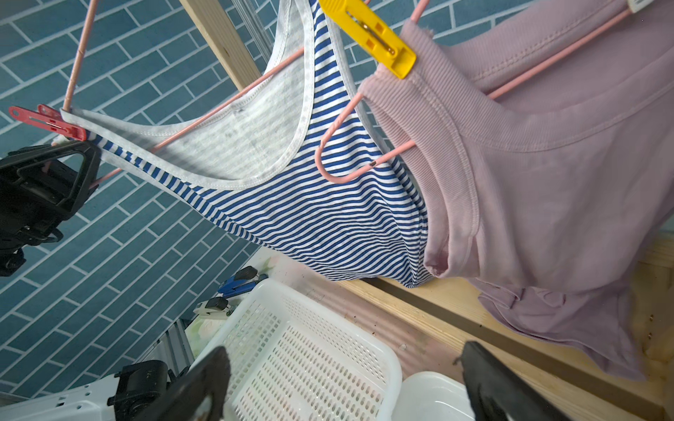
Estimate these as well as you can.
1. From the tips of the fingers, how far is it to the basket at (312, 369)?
around 40.3 centimetres
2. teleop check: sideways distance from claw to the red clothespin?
left by 27.1 centimetres
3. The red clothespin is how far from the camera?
around 23.9 centimetres
